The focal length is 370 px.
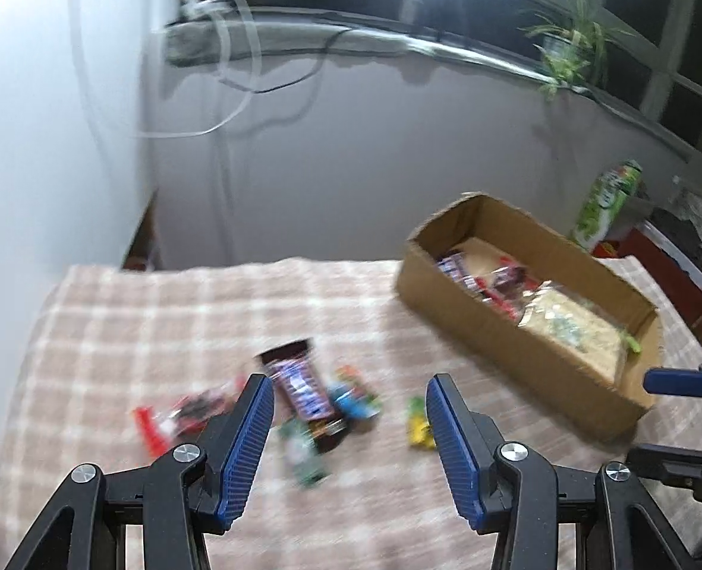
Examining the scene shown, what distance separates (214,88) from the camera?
0.546 meters

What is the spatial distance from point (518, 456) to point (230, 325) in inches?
10.01

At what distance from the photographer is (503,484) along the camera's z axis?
0.066 metres

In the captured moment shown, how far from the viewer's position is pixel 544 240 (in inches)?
14.55

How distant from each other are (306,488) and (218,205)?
0.638 m

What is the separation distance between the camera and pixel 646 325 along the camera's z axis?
305 mm

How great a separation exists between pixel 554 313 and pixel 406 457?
0.619 feet

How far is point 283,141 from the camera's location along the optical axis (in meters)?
0.649

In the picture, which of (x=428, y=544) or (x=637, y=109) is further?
(x=637, y=109)

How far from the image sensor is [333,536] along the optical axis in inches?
7.13

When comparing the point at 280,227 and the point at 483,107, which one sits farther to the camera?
the point at 280,227

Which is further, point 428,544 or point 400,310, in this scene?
point 400,310

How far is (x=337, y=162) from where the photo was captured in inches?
27.51

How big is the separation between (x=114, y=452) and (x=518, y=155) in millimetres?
887

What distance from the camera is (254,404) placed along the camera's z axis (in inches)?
3.98

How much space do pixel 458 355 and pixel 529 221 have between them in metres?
0.186

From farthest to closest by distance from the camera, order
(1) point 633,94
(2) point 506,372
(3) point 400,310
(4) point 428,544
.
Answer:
(1) point 633,94
(3) point 400,310
(2) point 506,372
(4) point 428,544

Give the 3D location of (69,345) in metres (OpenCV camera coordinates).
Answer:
(-0.234, 0.050, 0.234)

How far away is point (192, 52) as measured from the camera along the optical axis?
47.8cm

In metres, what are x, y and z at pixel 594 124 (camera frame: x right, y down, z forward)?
(0.616, -0.408, 0.707)

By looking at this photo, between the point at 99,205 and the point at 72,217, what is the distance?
0.269 feet

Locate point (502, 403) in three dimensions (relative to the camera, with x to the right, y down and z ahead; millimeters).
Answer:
(124, 97, 269)

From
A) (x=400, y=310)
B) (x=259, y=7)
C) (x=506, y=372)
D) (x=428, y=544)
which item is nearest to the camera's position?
(x=428, y=544)
